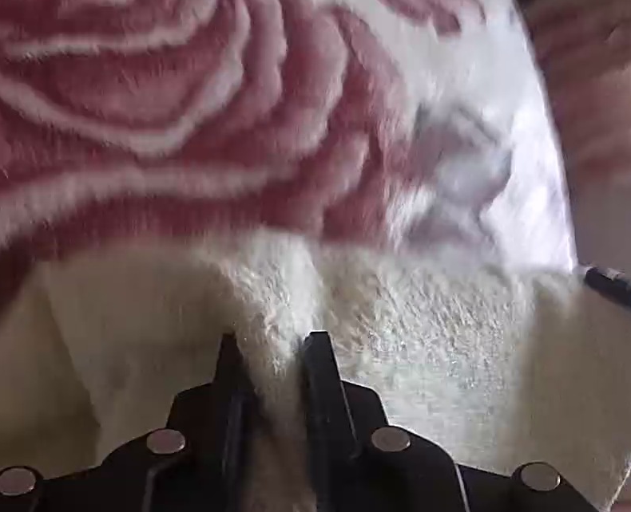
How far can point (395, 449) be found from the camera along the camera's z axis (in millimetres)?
74

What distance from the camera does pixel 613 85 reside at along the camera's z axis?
1194mm

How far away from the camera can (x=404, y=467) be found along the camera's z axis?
0.230ft

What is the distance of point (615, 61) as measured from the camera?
1.18m

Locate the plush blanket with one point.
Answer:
(26,33)

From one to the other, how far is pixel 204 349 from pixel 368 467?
55 millimetres

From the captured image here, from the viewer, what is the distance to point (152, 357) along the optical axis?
0.380 feet

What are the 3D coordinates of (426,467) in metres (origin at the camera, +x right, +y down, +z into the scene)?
(0.017, 0.033, 0.069)

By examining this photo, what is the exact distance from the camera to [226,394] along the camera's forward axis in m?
0.09

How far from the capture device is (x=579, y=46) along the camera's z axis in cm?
128.4

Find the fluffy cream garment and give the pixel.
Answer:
[467,353]

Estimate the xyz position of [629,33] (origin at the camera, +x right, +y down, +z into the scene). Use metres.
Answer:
(0.961, -0.633, 1.125)

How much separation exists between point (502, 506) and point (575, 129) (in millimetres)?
1531

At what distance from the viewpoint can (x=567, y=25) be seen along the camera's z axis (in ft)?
4.34
